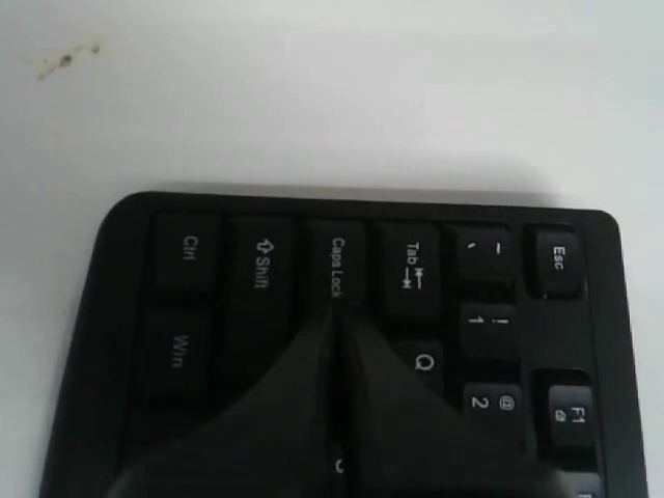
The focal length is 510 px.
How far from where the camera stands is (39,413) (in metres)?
0.134

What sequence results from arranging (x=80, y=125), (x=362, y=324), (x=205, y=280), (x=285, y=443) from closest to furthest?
(x=285, y=443), (x=362, y=324), (x=205, y=280), (x=80, y=125)

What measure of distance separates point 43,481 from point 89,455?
15mm

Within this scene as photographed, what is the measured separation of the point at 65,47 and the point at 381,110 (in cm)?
10.0

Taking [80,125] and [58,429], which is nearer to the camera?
[58,429]

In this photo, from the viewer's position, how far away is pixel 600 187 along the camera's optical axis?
6.32 inches

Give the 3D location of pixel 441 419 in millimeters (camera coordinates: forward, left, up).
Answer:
(70, -15, -26)

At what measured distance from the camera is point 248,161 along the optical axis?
15.5cm

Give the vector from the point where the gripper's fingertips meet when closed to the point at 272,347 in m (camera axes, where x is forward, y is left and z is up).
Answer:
(0.003, 0.016, 0.005)

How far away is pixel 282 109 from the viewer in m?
0.160

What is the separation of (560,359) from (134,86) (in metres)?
0.144

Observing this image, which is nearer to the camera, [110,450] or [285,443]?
[285,443]

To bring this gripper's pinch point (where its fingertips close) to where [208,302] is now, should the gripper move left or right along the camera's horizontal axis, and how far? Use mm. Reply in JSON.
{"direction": "left", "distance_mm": 32}

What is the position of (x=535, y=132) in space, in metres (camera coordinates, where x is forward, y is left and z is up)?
(0.164, -0.065, 0.030)

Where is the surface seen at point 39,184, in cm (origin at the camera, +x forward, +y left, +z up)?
(14.9, 8.4, 1.3)

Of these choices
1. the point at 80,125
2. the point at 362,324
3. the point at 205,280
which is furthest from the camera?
the point at 80,125

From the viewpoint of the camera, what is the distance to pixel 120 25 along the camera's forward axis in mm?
164

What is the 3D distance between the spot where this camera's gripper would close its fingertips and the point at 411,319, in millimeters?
22

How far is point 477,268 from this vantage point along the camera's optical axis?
5.12 inches

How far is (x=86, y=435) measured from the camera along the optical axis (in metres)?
0.120

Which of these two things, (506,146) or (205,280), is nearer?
(205,280)

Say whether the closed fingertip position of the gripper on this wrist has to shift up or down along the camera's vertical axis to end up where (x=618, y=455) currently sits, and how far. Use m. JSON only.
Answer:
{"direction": "down", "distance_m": 0.021}

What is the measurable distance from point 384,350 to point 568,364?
61 millimetres

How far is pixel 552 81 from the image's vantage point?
16.9cm

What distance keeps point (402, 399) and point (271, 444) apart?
0.023m

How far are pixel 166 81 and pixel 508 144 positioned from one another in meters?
0.109

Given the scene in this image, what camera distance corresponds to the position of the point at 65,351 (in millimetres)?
138
